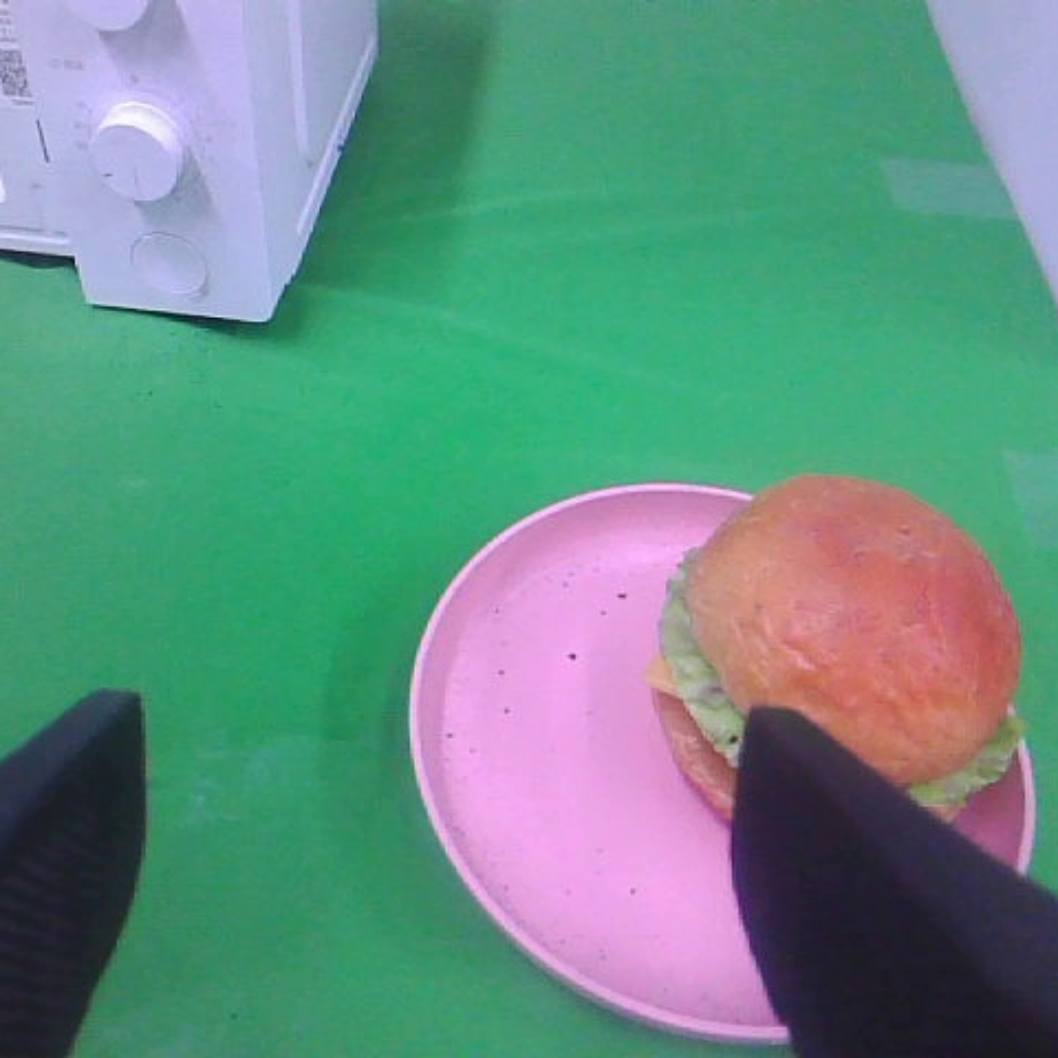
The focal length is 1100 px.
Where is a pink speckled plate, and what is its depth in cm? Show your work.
Position in the image: (571, 827)
Endpoints: (570, 501), (607, 1004)
Span in the image = √((607 − 570)² + (1004 − 501)²) = 504 px
Actual span ≈ 18.7 cm
Distance from the camera = focal length × actual span / span in the image = 1100 × 18.7 / 504 = 40.8 cm
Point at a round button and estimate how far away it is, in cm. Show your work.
Position in the image: (135, 148)
Endpoints: (118, 193), (160, 108)
Span in the image = √((160 − 118)² + (193 − 108)²) = 95 px
Actual span ≈ 3.9 cm
Distance from the camera = focal length × actual span / span in the image = 1100 × 3.9 / 95 = 45.2 cm
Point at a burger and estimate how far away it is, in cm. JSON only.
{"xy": [840, 605], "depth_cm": 32.3}
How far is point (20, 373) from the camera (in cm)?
52.2
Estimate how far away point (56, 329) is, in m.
0.542
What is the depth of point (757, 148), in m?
0.672
